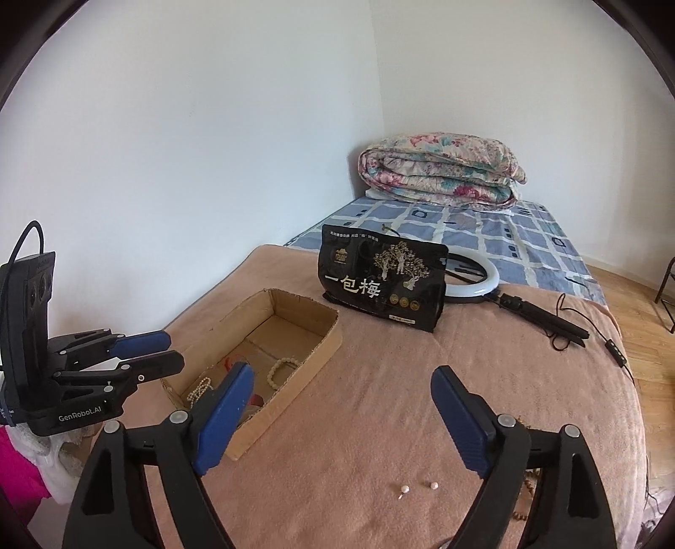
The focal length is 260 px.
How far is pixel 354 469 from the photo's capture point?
0.817 feet

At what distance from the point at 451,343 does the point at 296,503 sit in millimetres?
328

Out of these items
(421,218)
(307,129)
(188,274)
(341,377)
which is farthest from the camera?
(421,218)

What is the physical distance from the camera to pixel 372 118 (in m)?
1.189

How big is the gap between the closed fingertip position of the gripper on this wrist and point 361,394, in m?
0.234

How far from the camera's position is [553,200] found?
1078 millimetres

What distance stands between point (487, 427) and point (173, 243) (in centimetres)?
61.3

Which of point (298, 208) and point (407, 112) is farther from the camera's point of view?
point (407, 112)

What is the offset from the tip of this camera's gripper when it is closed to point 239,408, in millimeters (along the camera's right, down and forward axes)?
(-41, 10, -37)

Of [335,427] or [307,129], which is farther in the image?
[307,129]

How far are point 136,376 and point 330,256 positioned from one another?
390mm

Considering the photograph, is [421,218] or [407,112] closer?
[421,218]

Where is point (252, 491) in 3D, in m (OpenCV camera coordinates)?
(-0.101, 0.232, 0.227)

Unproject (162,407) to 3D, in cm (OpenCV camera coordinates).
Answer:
(-29.0, 18.7, 32.5)

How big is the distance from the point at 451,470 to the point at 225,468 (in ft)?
0.903

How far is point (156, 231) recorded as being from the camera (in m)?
0.442

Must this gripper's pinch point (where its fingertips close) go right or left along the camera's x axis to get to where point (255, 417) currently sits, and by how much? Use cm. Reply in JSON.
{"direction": "left", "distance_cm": 9.4}

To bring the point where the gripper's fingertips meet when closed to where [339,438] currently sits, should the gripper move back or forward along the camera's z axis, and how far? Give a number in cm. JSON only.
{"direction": "forward", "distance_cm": 15.6}

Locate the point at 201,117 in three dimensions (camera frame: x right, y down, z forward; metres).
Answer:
(-0.318, -0.409, 0.439)

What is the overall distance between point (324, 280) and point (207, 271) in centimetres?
31.6

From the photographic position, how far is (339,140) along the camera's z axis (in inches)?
38.48

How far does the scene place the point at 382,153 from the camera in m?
0.997

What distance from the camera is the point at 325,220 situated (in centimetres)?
98.4

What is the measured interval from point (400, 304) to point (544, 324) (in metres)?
0.294

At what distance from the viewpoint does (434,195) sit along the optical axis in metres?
1.026

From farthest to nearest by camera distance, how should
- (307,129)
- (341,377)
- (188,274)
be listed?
(307,129) > (188,274) > (341,377)

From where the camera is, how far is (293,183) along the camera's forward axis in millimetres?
805
